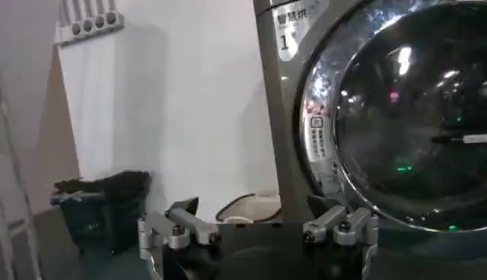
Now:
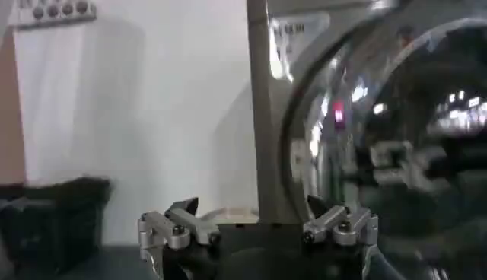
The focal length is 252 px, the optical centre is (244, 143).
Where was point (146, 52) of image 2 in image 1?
[170, 52]
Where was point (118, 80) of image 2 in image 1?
[148, 81]
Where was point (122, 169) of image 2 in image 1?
[158, 162]
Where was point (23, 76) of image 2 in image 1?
[69, 86]
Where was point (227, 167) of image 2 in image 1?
[253, 154]
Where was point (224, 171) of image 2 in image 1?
[251, 157]
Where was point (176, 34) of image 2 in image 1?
[195, 32]
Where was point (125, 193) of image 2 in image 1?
[162, 184]
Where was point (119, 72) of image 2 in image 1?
[148, 74]
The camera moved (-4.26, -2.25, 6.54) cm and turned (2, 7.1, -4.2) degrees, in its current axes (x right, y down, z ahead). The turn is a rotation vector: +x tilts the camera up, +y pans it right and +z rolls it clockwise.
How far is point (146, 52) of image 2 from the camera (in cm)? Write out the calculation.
Same point in image 1: (170, 52)
Lens distortion: small
With the camera's turn undone = (170, 52) rotated by (-2, -7.1, 4.2) degrees = (143, 52)
Shift in x = 143 - 146 = -3 px, too small to triangulate
Depth by eye ≈ 144.6 cm
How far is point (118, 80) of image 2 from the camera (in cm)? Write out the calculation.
Same point in image 1: (148, 81)
Lens distortion: small
With the camera's turn undone = (148, 81) rotated by (-2, -7.1, 4.2) degrees = (116, 79)
Shift in x = 116 - 118 = -2 px, too small to triangulate
Depth by eye ≈ 148.1 cm
